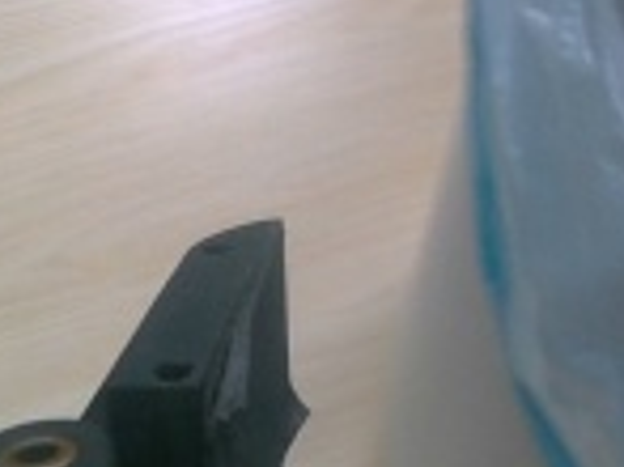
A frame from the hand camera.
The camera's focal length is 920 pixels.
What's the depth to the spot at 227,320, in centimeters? Depth: 8.2 centimeters.
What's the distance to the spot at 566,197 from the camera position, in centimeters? Looks like 9.8 centimeters.
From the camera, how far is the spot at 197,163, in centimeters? 30.4 centimeters or so.
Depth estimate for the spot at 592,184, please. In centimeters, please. Close to 9.6 centimeters.
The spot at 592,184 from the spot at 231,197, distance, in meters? It's about 0.209 meters.
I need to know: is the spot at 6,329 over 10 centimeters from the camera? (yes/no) yes
